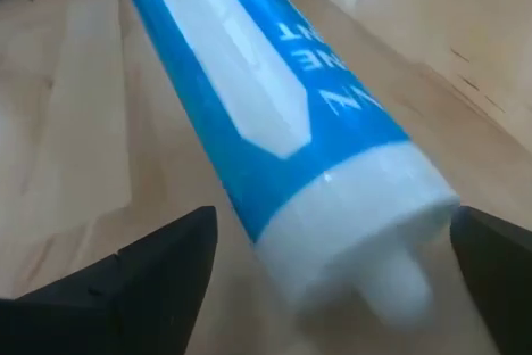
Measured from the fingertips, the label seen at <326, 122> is 3.5 cm away.
